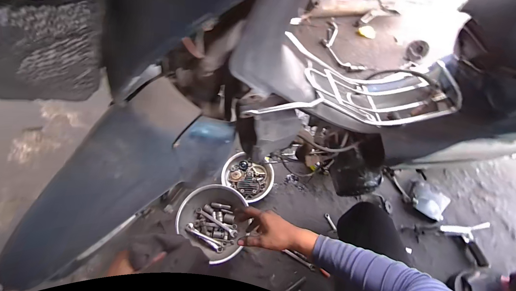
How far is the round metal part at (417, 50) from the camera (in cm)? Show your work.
Edges: (405, 50), (429, 50)
Actual span ≈ 13.4 cm
Span in pixels = 429 - 405 = 24 px
Focal length ≈ 230 px
Depth = focal length × actual span / span in pixels = 230 × 13.4 / 24 = 128.4 cm
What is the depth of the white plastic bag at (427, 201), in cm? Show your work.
Edges: (412, 183), (447, 207)
Actual span ≈ 17.4 cm
Span in pixels = √((447 - 412)² + (207 - 183)²) = 42 px
Depth = focal length × actual span / span in pixels = 230 × 17.4 / 42 = 95.3 cm
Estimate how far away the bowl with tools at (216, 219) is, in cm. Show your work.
Edges: (213, 183), (213, 264)
Actual span ≈ 29.4 cm
Span in pixels = 264 - 183 = 81 px
Depth = focal length × actual span / span in pixels = 230 × 29.4 / 81 = 83.5 cm
